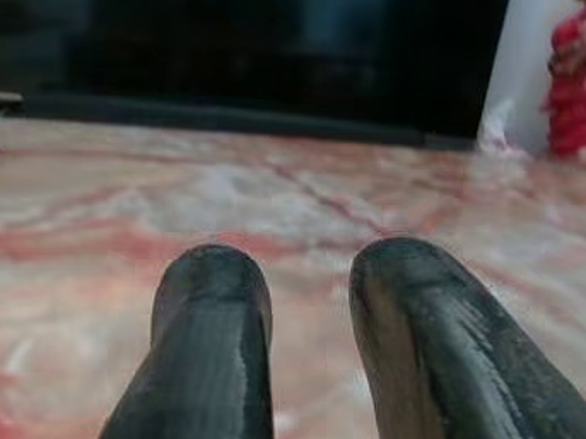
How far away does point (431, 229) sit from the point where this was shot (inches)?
22.7 inches.
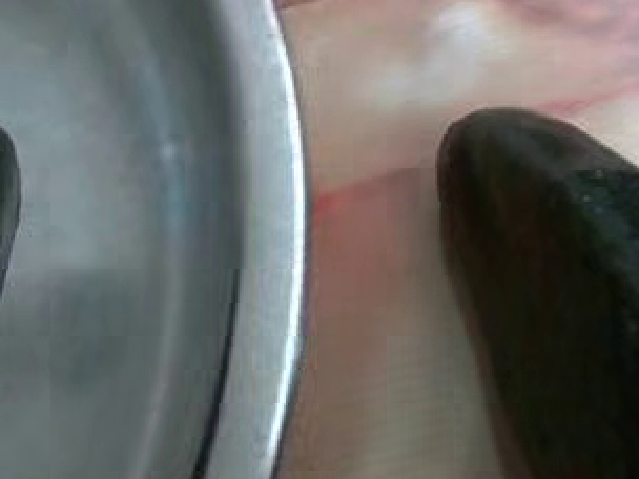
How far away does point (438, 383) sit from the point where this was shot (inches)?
3.8 inches.
